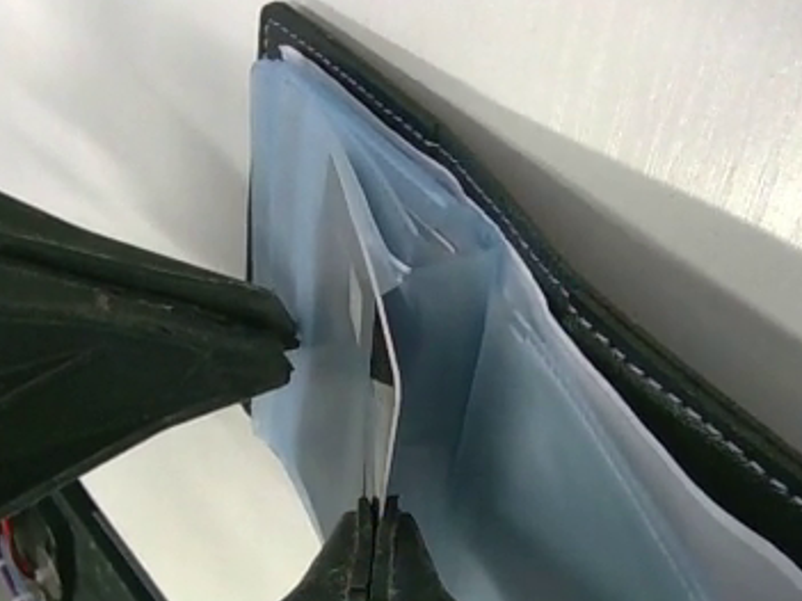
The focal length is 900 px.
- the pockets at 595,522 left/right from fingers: Right 0.029 metres
